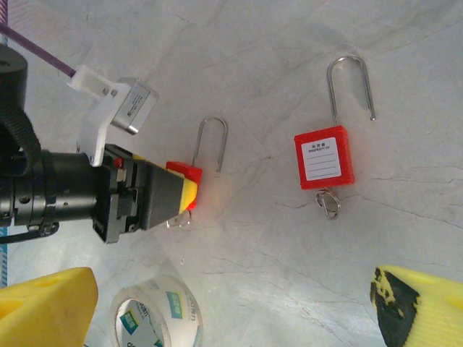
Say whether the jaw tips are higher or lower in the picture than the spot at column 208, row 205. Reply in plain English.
In the picture, the jaw tips appear lower than the spot at column 208, row 205.

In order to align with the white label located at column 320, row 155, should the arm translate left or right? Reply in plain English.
From what I can see, right.

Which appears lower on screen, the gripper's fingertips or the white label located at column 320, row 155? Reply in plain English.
The gripper's fingertips are lower in the photo.

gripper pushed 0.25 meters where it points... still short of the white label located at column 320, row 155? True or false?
False.

